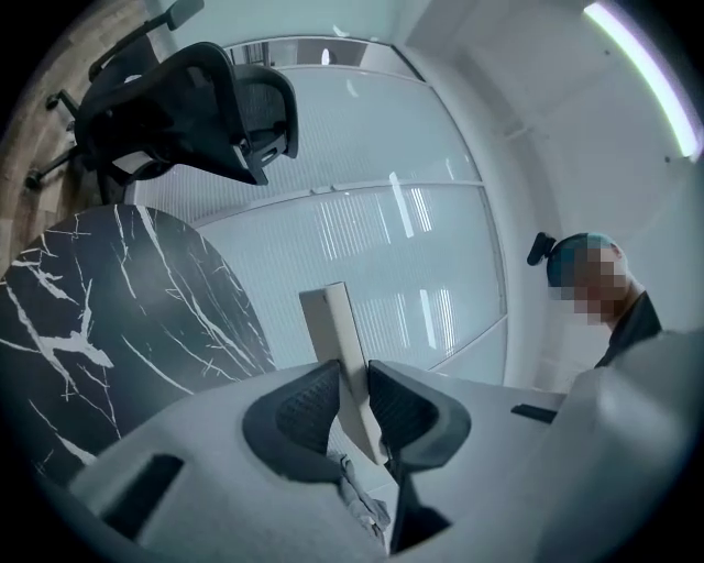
The camera sees the surface at (267, 247) at a depth of 66.1 cm.
The surface at (464, 285) is at a depth of 95.6 cm.
Relative to the camera, the surface at (224, 341) sits at a depth of 33.8 cm.
